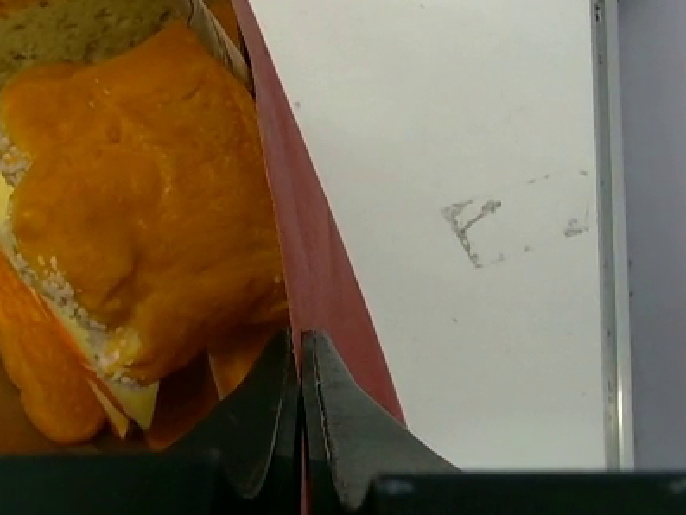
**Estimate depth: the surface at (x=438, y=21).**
It's about 18.7 inches away.

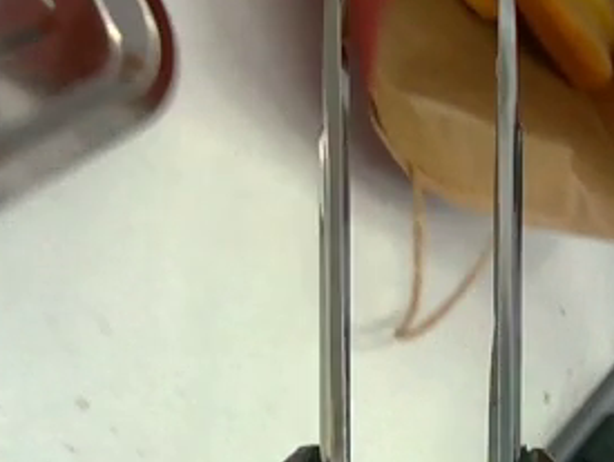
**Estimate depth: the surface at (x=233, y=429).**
It's about 14.8 inches away.

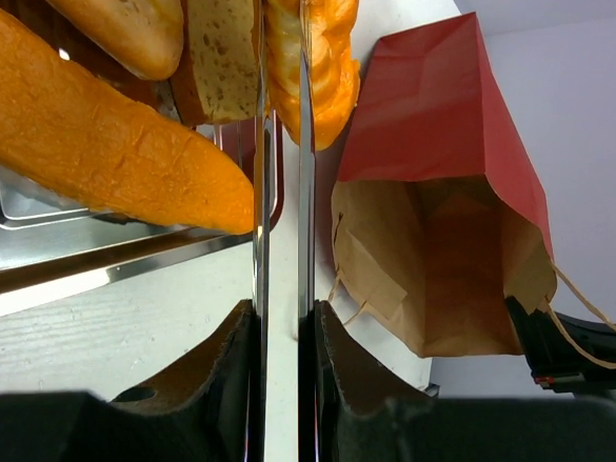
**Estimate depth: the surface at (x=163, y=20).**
It's about 8.8 inches away.

